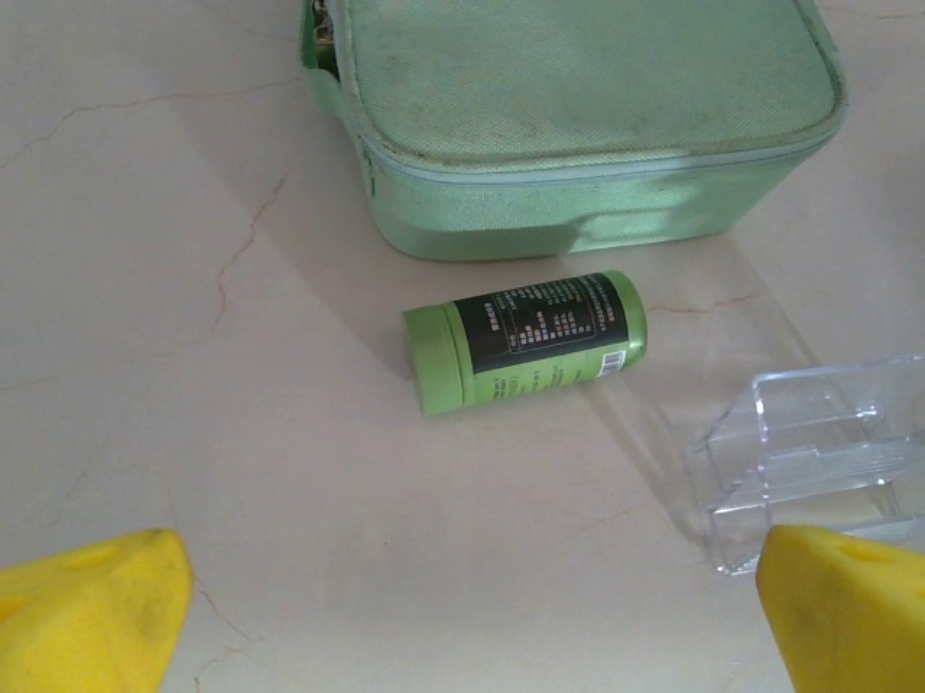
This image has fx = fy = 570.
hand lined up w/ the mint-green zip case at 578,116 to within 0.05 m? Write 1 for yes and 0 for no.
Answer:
0
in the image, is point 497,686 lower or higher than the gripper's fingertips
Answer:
Point 497,686 is lower in the image.
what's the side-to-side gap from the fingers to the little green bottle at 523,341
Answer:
0.02 m to the right or so.
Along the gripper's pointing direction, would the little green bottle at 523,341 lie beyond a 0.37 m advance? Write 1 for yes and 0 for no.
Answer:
0
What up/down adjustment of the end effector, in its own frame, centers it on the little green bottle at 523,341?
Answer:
Move 0.03 m down.
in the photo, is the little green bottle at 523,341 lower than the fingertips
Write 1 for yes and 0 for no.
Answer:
0.
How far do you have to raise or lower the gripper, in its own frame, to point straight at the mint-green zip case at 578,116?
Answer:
You'd move 0.06 m up.
